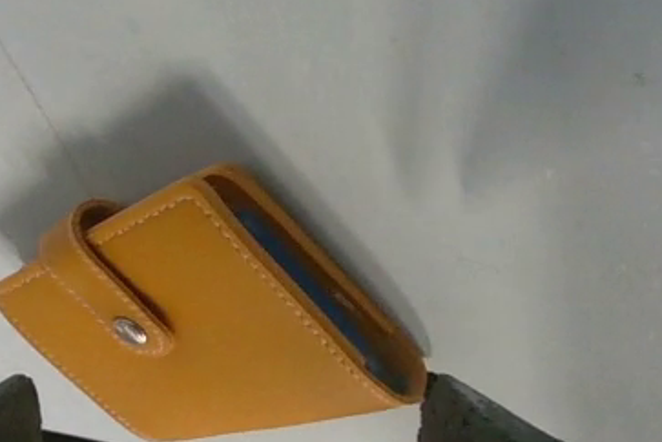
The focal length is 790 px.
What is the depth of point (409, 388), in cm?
18.0
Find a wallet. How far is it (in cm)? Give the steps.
Location: (185, 302)
Edges: (85, 203), (304, 423)
Apparent size = √((304 - 85)² + (423 - 203)²) = 310 px
Physical size ≈ 7.7 cm
Depth = focal length × physical size / apparent size = 790 × 7.7 / 310 = 19.6 cm
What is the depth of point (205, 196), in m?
0.157
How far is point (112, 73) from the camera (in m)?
0.163
